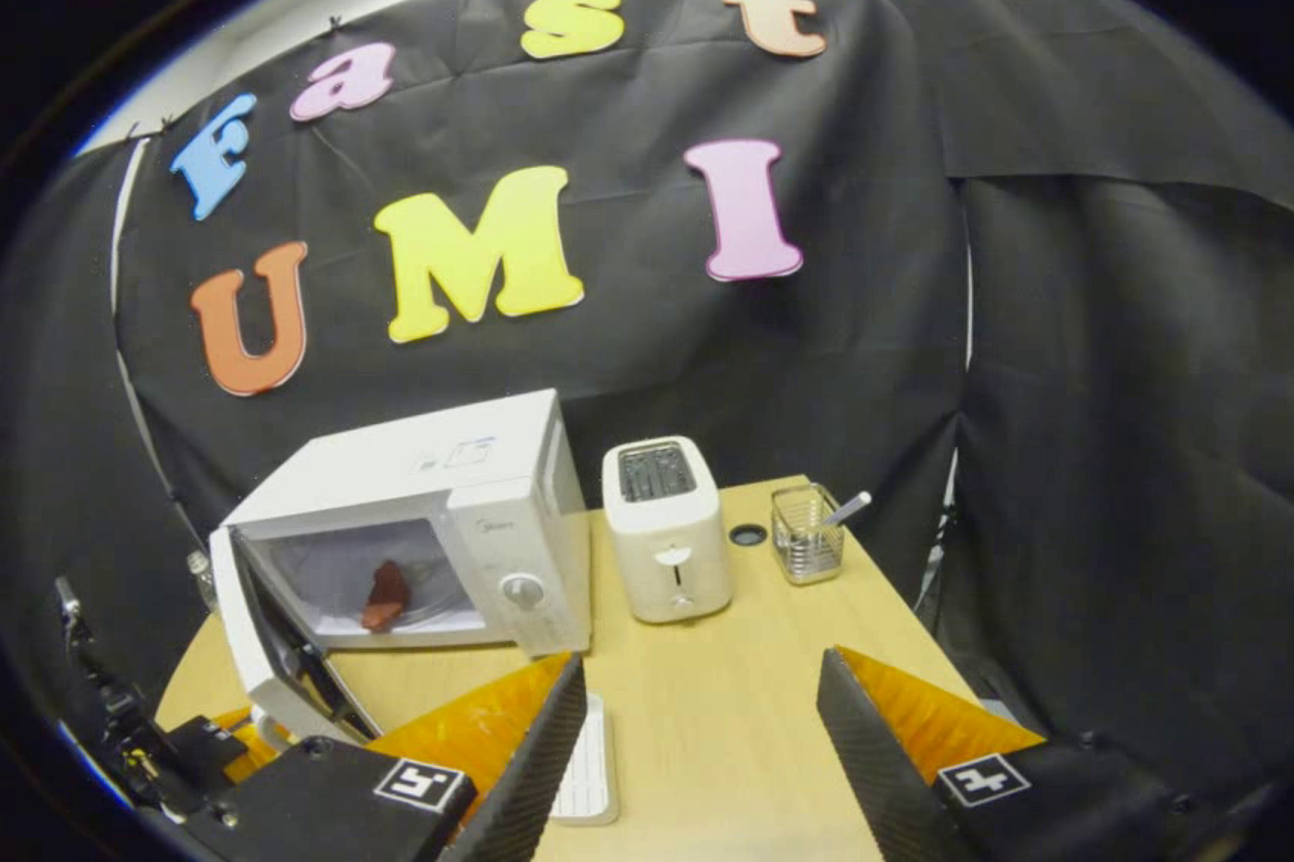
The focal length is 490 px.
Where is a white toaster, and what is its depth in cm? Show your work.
Location: (658, 487)
Opposite edges: (611, 540), (721, 518)
Size in pixels = √((721 − 611)² + (540 − 518)²) = 112 px
Physical size ≈ 11.7 cm
Depth = focal length × physical size ÷ size in pixels = 490 × 11.7 ÷ 112 = 51.2 cm
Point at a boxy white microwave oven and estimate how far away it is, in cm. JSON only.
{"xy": [428, 499], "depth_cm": 41.6}
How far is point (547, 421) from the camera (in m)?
0.547
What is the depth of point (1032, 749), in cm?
6.4
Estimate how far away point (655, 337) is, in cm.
80.2
